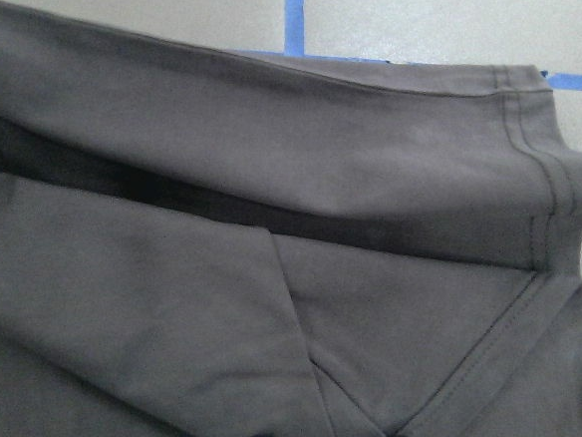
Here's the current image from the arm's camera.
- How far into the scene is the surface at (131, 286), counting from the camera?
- 16.2 centimetres
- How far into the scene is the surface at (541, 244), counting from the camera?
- 18.1 centimetres
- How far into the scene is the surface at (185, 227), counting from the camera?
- 17.2 centimetres
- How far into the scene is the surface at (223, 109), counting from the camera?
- 18.7 centimetres
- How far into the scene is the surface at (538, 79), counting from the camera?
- 20.5 centimetres
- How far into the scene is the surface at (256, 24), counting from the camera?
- 23.5 centimetres
